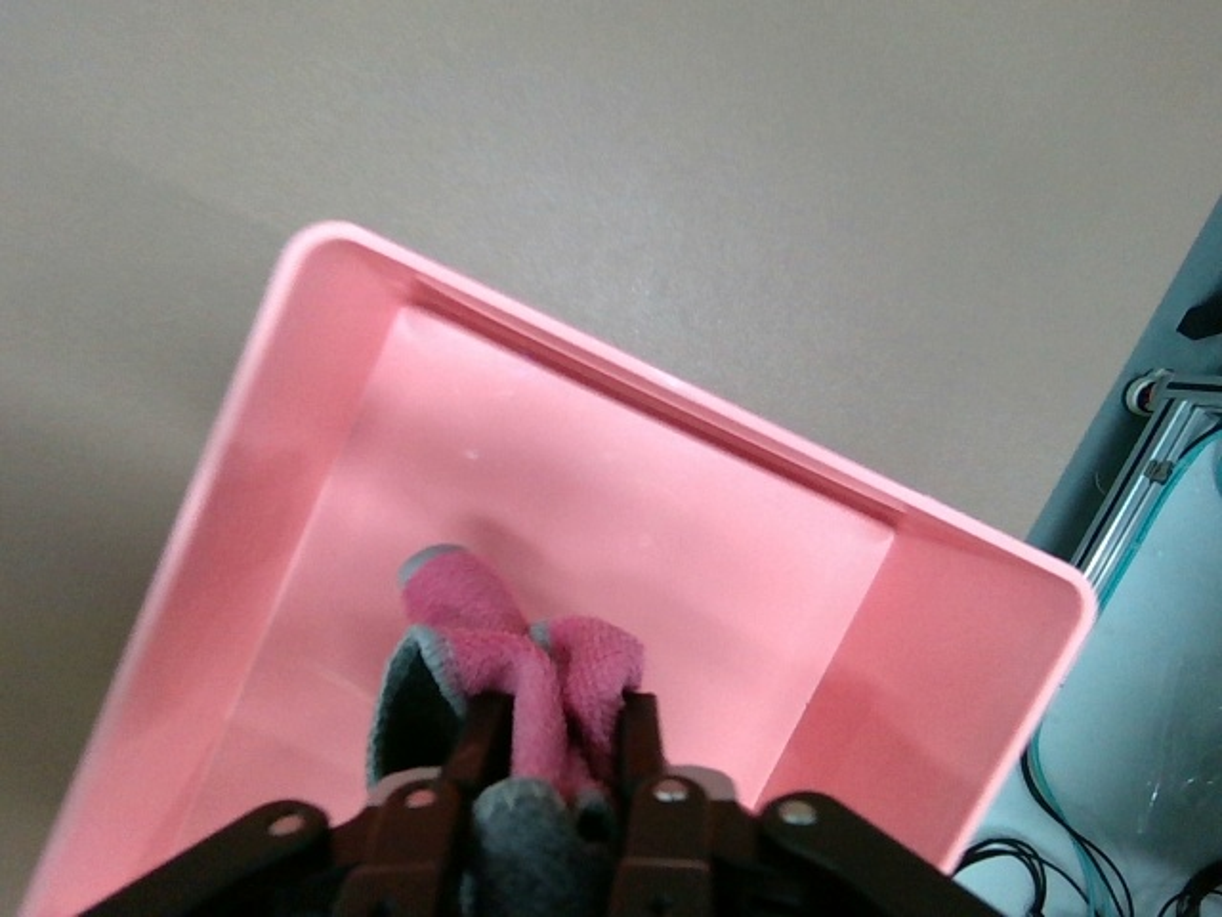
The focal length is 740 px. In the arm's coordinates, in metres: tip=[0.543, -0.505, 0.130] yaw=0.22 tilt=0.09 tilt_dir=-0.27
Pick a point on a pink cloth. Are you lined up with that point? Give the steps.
Pink cloth: pixel (566, 669)
Going straight down, the gripper lands at: (557, 560)
Gap right in the image ≈ 0.001 m
Gap up in the image ≈ 0.016 m (measured in the arm's xy plane; from this camera angle, the point appears below the landing spot)
Image right, in the arm's axes = (cos(yaw), sin(yaw)) = (cos(0.22), sin(0.22)) = (0.976, 0.218)
Image up, in the arm's axes = (-sin(yaw), cos(yaw)) = (-0.218, 0.976)
Move = gap right × image right + gap up × image up = 0.001 × (0.976, 0.218) + 0.016 × (-0.218, 0.976) = (-0.003, 0.016) m
New position = tip + move = (0.543, -0.505) + (-0.003, 0.016) = (0.540, -0.489) m
Distance to move = √((-0.003)² + 0.016²) = 0.016 m
Lined up (within 0.02 m)? 0.016 < 0.02, so yes
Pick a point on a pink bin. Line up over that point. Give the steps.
Pink bin: pixel (860, 644)
Going straight down, the gripper lands at: (557, 560)
Gap right in the image ≈ 0.121 m
Gap up in the image ≈ -0.036 m
Image right, in the arm's axes = (cos(yaw), sin(yaw)) = (cos(0.22), sin(0.22)) = (0.976, 0.218)
Image up, in the arm's axes = (-sin(yaw), cos(yaw)) = (-0.218, 0.976)
Move = gap right × image right + gap up × image up = 0.121 × (0.976, 0.218) + (-0.036) × (-0.218, 0.976) = (0.126, -0.009) m
New position = tip + move = (0.543, -0.505) + (0.126, -0.009) = (0.669, -0.514) m
Distance to move = √(0.126² + (-0.009)²) = 0.126 m
Lined up to begin with (within 0.02 m)? 0.126 ≥ 0.02, so no
